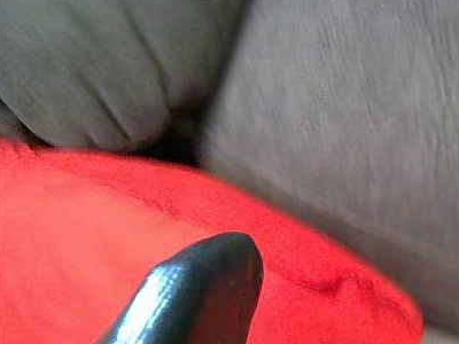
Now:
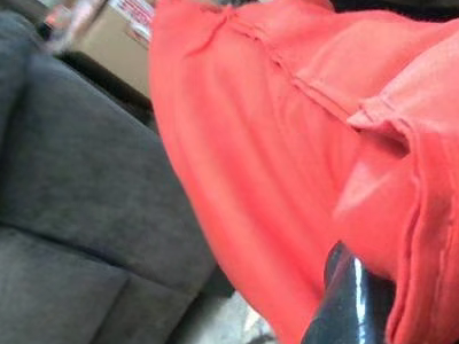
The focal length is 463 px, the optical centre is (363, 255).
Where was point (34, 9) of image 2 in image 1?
out of view
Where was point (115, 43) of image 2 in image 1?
out of view
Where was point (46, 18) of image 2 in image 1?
out of view
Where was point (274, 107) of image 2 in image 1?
out of view
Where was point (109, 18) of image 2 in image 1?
out of view
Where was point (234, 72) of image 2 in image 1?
out of view
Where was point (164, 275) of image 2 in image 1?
out of view
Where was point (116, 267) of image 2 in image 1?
out of view
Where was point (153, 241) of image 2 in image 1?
out of view
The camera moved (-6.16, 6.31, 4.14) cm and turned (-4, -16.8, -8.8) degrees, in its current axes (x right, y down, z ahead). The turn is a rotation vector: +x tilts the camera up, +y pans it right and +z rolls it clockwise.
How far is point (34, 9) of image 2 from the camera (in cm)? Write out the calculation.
Same point in image 1: out of view, so can't triangulate
Depth ≈ 98.6 cm
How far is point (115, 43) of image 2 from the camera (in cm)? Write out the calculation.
Same point in image 1: out of view, so can't triangulate
Depth ≈ 83.0 cm
